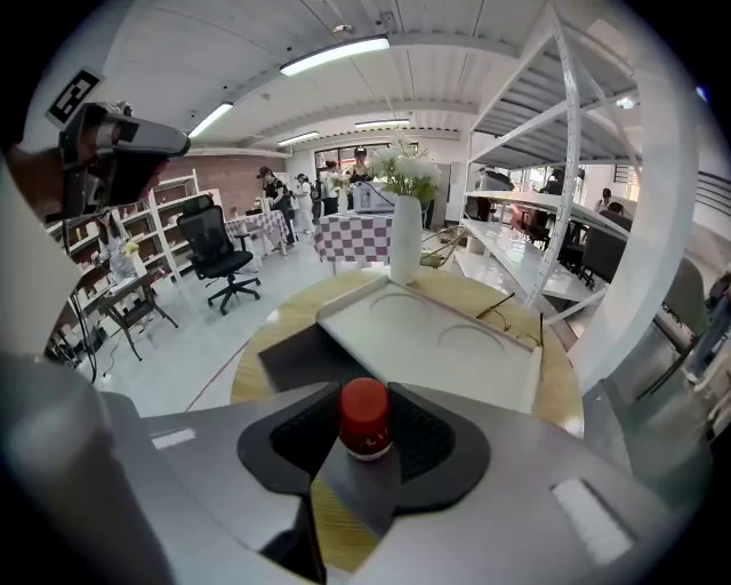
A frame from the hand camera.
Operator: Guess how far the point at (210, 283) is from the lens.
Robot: Roughly 204.9 centimetres
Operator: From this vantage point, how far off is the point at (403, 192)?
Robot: Roughly 30.6 centimetres
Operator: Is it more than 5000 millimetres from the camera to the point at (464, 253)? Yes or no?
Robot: No
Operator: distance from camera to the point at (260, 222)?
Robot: Roughly 214.3 centimetres
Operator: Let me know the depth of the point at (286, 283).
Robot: Roughly 197.4 centimetres
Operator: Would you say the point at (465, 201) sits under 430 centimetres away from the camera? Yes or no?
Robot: Yes
